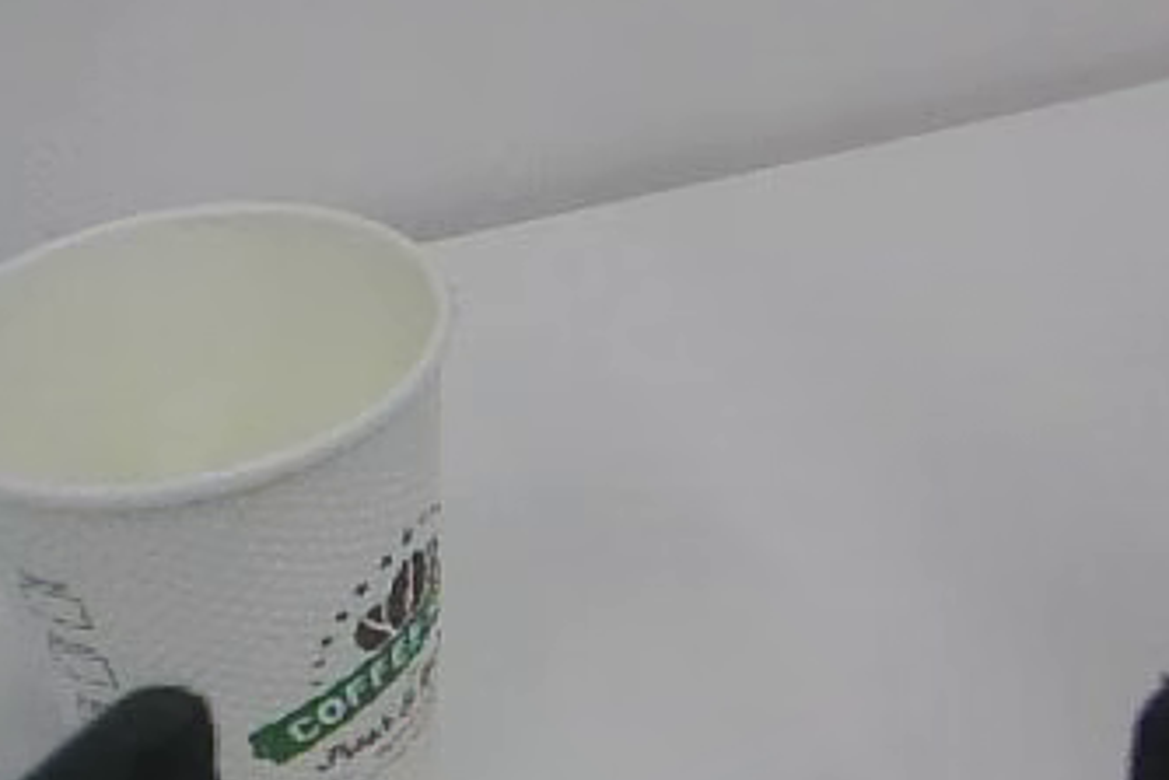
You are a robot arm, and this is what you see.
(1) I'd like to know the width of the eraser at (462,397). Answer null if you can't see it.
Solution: null
